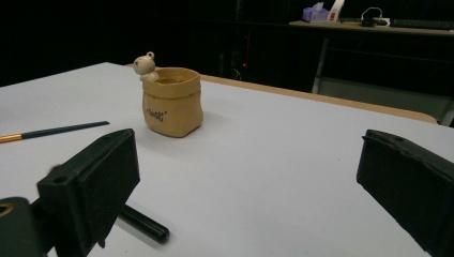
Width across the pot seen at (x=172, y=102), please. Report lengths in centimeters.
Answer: 7.7
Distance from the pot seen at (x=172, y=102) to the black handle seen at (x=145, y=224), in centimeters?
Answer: 15.2
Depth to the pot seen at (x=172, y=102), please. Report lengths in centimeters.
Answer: 28.9
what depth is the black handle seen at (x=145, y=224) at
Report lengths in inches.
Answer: 7.1
